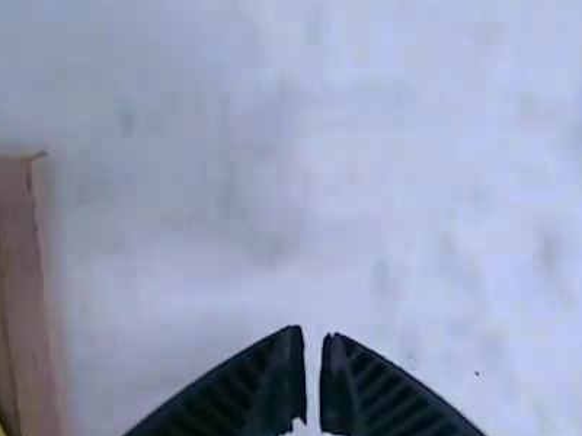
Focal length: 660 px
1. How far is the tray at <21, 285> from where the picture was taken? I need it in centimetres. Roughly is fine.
15
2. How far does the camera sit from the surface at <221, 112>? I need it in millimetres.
141
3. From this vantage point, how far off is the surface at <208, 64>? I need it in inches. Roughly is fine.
5
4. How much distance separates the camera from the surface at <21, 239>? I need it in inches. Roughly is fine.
6
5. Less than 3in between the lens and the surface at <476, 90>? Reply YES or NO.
NO
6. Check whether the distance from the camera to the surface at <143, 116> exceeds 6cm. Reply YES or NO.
YES
